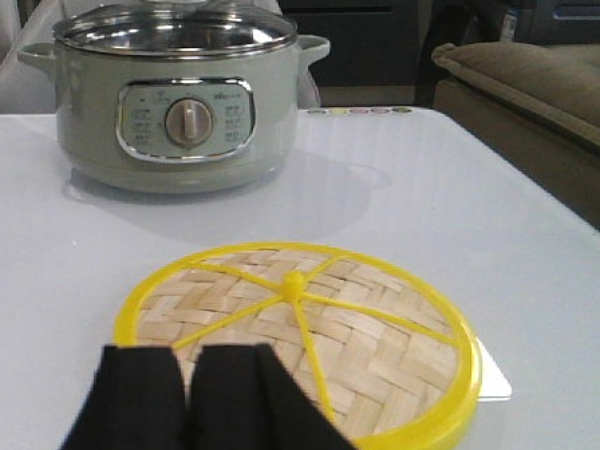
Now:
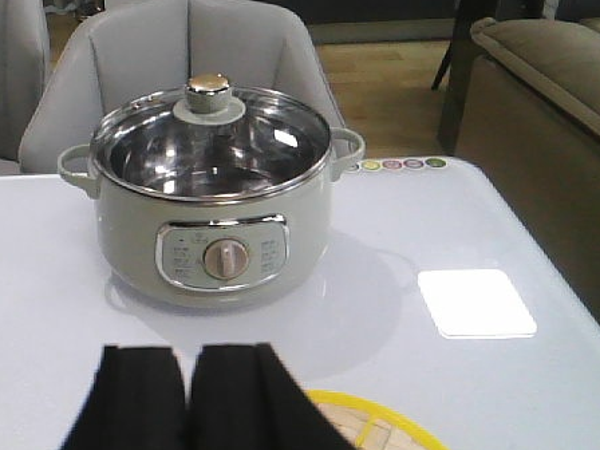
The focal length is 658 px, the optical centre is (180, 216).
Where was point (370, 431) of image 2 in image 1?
[337, 263]
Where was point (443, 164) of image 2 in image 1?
[410, 111]
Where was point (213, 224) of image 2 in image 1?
[176, 82]
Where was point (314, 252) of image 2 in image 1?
[279, 139]
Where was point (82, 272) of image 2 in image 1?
[39, 176]
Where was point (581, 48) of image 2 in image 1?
[538, 58]
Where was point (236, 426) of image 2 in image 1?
on the gripper
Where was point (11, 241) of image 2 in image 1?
out of view
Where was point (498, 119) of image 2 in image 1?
hidden
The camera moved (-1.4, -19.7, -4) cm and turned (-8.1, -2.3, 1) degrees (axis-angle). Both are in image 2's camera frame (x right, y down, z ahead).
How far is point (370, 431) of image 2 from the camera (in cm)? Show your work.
Match in image 1: (337, 263)
Lens distortion: small
With the camera's turn undone = (337, 263) rotated by (8.1, 2.3, -1) degrees = (365, 167)
Shift in y = 167 − 431 = -264 px
Pixels from centre = 167 − 216 = -49 px
Depth = (focal length × move down − pixels from centre × move ahead) ÷ shift = (658 × (-19.7) − (-49) × (-4)) ÷ (-264) = (-12962.6 − 196) ÷ (-264) = -13158.6 ÷ (-264) = 49.8 cm
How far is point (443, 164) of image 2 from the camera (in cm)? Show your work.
Match in image 1: (410, 111)
Lens distortion: small
With the camera's turn undone = (410, 111) rotated by (8.1, 2.3, -1) degrees = (446, 6)
Shift in y = 6 − 164 = -158 px
Pixels from centre = 6 − 216 = -210 px
Depth = (focal length × move down − pixels from centre × move ahead) ÷ shift = (658 × (-19.7) − (-210) × (-4)) ÷ (-158) = (-12962.6 − 840) ÷ (-158) = -13802.6 ÷ (-158) = 87.4 cm
